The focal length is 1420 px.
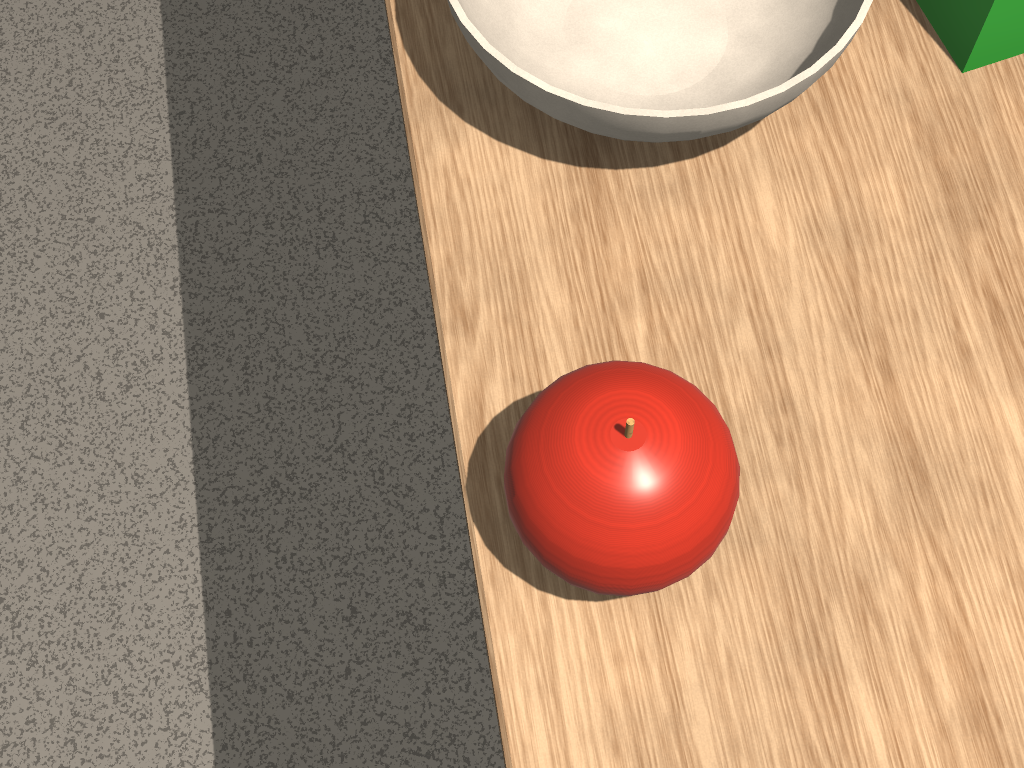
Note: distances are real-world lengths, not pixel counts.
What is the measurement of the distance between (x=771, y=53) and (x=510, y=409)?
19.1 cm

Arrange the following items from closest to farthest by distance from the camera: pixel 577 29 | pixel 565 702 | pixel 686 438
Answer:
pixel 686 438
pixel 565 702
pixel 577 29

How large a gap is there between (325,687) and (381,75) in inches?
29.68

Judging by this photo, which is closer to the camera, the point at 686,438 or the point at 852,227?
the point at 686,438

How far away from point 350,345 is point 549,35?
39.60 inches

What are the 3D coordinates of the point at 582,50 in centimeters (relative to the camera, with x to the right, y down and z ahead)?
(3.0, -14.1, 59.9)

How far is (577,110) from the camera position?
1.720ft

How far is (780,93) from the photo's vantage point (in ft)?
1.708

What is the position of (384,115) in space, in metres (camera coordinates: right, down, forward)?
(-0.154, -0.324, 1.716)

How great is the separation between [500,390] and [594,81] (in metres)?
0.145

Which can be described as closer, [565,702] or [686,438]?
[686,438]

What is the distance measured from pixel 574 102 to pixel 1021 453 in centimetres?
20.9

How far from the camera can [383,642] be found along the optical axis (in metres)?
1.438

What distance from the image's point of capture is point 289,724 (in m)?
1.403

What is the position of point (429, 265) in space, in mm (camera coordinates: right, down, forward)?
(-33, -47, 561)

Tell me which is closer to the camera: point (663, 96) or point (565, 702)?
point (565, 702)

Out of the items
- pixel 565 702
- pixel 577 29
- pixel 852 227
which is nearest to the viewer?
pixel 565 702

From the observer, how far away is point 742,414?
1.743 feet

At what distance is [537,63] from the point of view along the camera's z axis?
591 mm

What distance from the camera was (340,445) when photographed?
1531 mm

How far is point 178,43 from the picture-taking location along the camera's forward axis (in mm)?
1765

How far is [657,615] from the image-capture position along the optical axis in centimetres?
49.8

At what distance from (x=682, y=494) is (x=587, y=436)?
0.035 m
